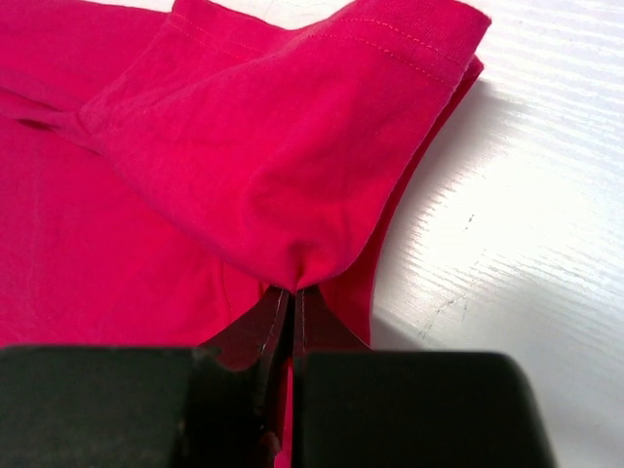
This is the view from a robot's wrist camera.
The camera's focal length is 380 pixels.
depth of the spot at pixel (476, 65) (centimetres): 15.0
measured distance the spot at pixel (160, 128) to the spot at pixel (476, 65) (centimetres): 14.5
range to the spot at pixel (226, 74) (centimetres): 17.0
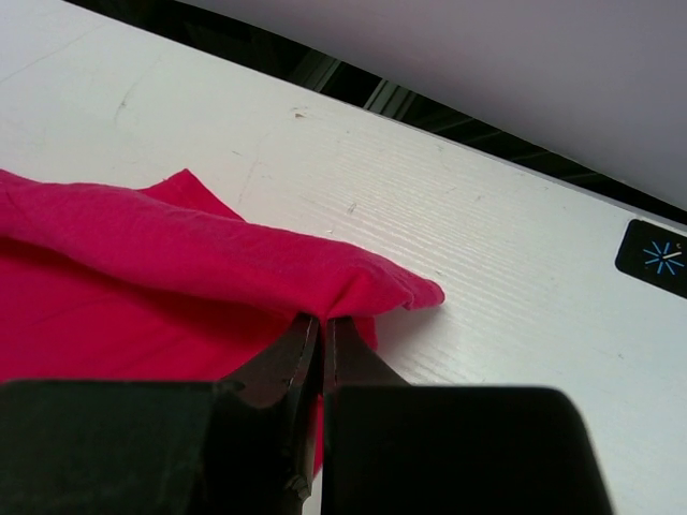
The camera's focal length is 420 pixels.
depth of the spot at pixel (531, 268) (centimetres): 22.5
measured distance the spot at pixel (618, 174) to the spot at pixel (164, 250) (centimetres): 25.4
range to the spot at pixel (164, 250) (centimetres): 20.1
